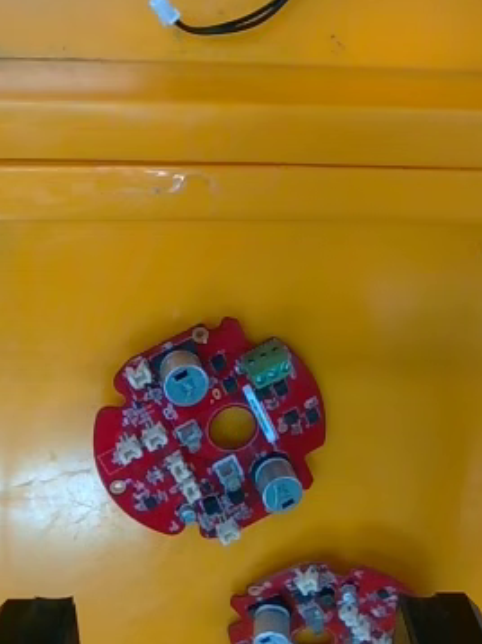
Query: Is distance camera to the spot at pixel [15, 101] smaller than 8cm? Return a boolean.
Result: false
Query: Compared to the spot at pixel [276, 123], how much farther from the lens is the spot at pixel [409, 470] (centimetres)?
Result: 12.9cm
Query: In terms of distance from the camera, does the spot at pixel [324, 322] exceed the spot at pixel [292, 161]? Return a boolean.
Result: true
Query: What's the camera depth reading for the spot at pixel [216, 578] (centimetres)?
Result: 32.2cm
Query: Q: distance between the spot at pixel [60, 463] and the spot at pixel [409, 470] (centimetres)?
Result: 14.6cm
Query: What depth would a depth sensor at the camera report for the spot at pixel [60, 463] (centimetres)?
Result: 29.0cm
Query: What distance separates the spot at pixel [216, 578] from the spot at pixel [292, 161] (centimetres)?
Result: 21.1cm
